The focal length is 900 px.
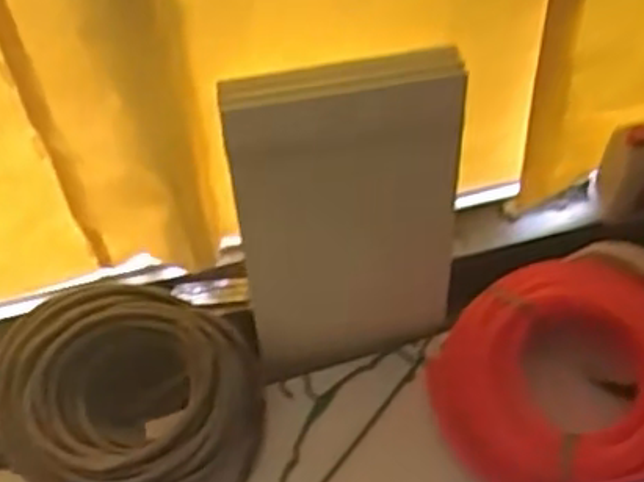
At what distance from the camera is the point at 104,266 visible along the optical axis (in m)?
1.576

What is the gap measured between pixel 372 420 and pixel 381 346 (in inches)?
6.15

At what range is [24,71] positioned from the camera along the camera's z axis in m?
1.177

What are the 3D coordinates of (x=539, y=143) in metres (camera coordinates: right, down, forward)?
(0.365, -0.164, 1.520)

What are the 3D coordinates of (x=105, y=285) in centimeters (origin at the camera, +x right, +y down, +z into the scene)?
(-37.8, 7.8, 156.5)

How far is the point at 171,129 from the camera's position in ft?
4.288

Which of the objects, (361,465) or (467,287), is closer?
(361,465)

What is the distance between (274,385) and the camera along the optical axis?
1.591 metres

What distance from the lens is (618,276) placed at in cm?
153.4

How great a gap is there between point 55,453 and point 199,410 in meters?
0.243

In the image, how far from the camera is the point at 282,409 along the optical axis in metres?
1.577

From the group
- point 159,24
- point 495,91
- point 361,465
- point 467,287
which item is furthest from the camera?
point 467,287

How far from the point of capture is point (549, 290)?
5.033 feet

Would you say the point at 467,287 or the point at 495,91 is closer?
the point at 495,91

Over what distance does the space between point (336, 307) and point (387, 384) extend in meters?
0.162

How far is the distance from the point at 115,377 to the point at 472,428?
2.052 ft

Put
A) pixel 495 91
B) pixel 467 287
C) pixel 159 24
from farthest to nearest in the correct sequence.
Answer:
pixel 467 287 → pixel 495 91 → pixel 159 24

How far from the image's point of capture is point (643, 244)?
5.401ft

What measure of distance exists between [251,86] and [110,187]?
1.039 feet

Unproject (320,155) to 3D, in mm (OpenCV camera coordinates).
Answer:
(-2, -126, 1328)

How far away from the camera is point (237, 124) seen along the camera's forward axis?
1280mm

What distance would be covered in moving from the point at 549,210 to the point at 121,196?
0.758 meters

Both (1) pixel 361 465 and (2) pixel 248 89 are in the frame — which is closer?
(2) pixel 248 89
